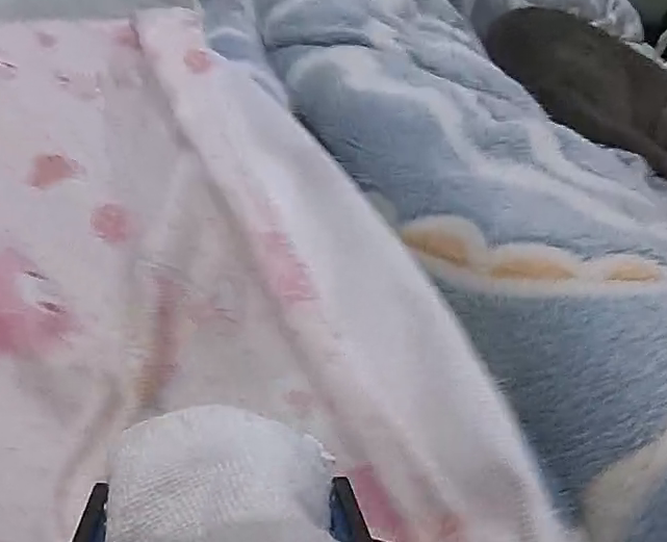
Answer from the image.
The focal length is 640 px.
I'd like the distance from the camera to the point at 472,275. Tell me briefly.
19.3 cm.
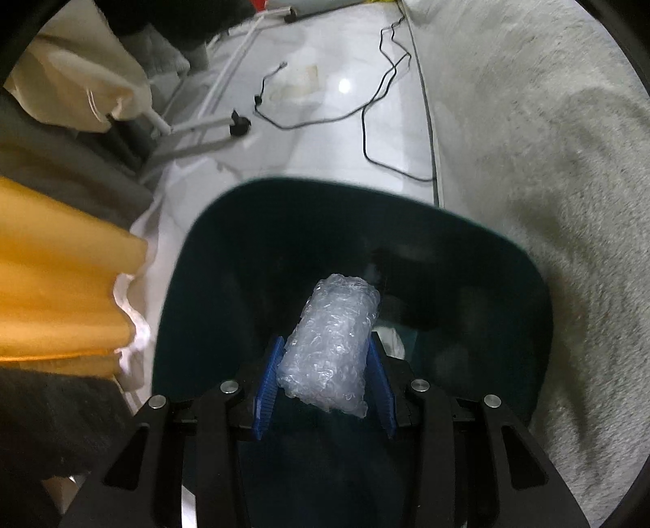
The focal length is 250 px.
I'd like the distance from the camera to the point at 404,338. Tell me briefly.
34.0 cm.
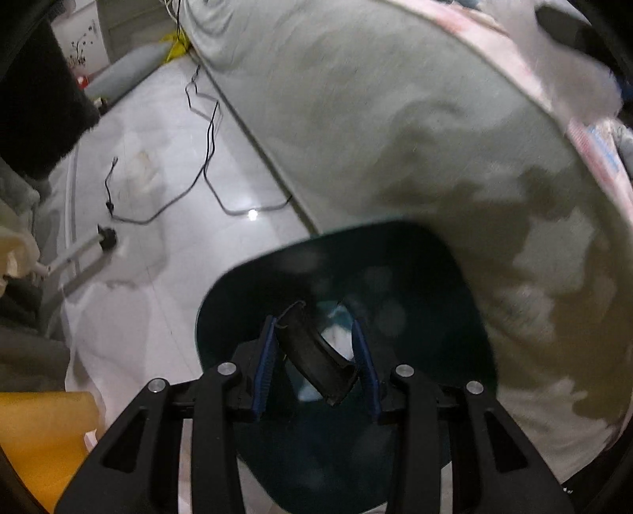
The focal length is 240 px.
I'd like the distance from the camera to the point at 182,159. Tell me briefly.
49.9 cm.
